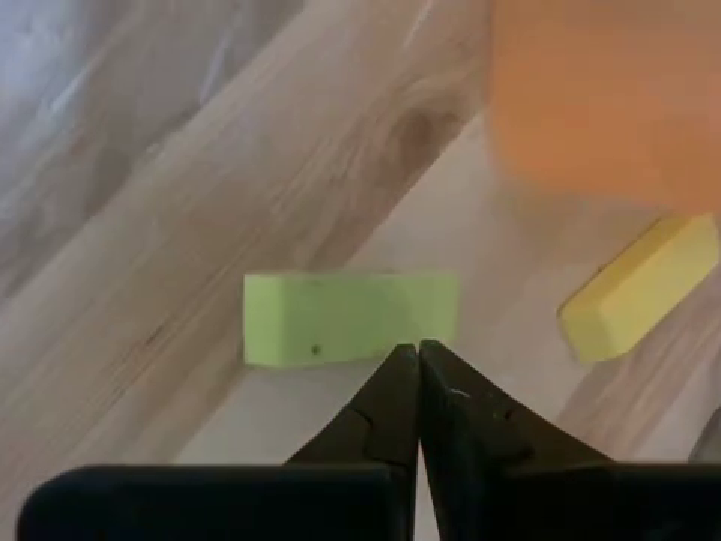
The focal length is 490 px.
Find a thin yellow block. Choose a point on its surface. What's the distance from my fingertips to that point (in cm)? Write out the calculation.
Where the fingertips would meet: at (421, 360), depth ≈ 11.0 cm
Thin yellow block: at (645, 283), depth ≈ 14.5 cm
Forward = object depth - fingertip depth = 14.5 - 11.0 = 3.5 cm
Right of the fingertips ≈ 7.1 cm
Down from the fingertips ≈ -1.7 cm
Straight-line distance = sqrt(forward^2 + right^2 + down^2) = sqrt(3.5^2 + 7.1^2 + (-1.7)^2) = 8.1 cm
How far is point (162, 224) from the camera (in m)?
0.09
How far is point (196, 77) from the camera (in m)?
0.09
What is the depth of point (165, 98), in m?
0.09
